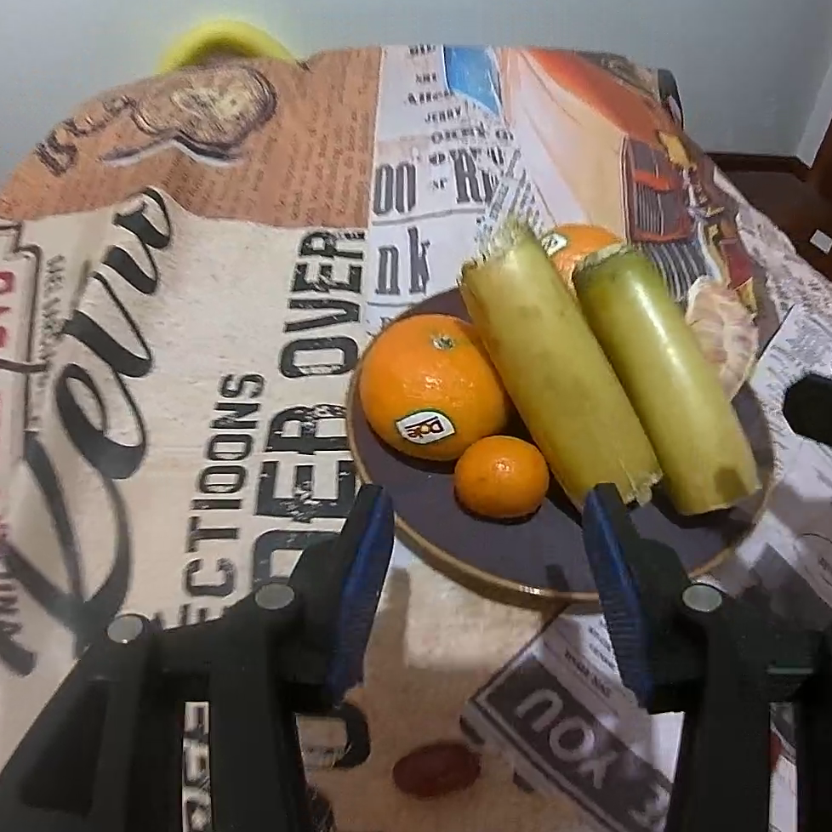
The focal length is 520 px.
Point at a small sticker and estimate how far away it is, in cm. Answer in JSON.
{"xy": [421, 428], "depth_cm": 18.8}
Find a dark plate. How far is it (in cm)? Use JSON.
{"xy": [530, 559], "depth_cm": 17.9}
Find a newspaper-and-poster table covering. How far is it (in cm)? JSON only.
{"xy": [99, 417], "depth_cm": 19.7}
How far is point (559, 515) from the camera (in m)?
0.205
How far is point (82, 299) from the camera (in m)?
0.210
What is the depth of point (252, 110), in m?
0.369
